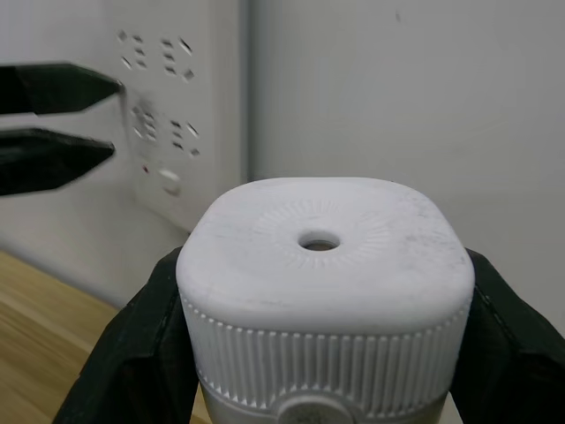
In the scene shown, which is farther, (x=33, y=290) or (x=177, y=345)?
(x=33, y=290)

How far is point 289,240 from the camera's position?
69 mm

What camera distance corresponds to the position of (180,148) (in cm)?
18.6

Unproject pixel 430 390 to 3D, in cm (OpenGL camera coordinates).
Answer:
(2.7, -3.3, -6.2)

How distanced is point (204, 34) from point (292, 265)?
0.132 meters

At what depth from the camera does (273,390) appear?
0.059 m

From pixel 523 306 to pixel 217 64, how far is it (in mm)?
148

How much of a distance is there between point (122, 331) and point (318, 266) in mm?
38

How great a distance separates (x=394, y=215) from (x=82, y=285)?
1.257 ft

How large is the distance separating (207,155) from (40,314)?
27.9 cm

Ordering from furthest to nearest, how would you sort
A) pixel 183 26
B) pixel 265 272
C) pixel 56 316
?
pixel 56 316 → pixel 183 26 → pixel 265 272

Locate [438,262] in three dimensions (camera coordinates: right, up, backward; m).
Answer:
(0.028, -0.009, -0.062)

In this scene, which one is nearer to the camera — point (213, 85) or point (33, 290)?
point (213, 85)

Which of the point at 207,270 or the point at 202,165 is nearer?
the point at 207,270

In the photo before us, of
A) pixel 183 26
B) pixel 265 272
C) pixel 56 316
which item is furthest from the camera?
pixel 56 316

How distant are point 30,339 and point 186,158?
0.839ft

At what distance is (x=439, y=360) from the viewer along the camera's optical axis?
0.060 meters

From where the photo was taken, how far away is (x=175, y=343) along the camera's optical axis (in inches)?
2.52

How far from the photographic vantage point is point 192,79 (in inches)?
6.48

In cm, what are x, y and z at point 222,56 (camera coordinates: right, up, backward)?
(-2.7, 7.1, -15.6)

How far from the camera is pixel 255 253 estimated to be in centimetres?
6.5

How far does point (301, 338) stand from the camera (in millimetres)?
55

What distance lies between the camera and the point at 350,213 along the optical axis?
0.077 m
